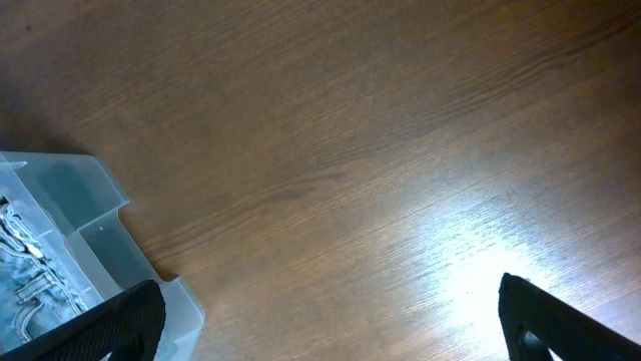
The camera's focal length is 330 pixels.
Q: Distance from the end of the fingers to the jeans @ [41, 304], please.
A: Estimated at 31.4 cm.
